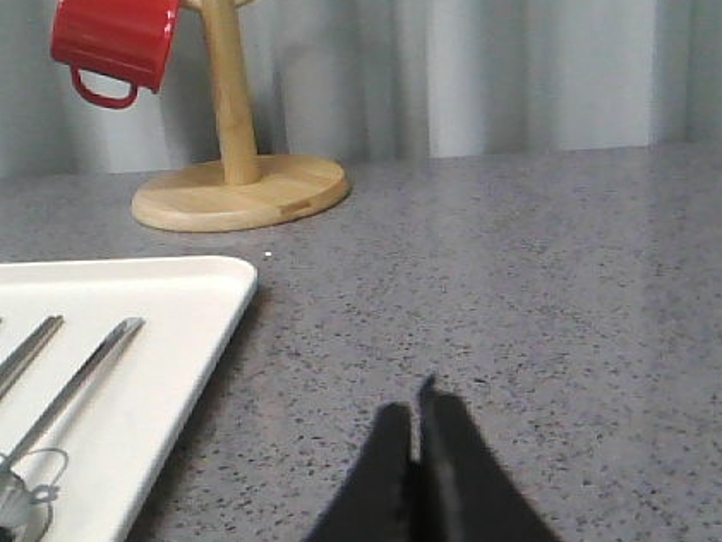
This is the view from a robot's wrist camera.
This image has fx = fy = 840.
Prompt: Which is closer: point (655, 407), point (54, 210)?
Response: point (655, 407)

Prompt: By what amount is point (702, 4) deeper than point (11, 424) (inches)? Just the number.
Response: 11.2

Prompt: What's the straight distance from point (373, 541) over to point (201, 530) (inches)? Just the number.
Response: 8.2

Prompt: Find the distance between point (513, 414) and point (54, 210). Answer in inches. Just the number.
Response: 16.0

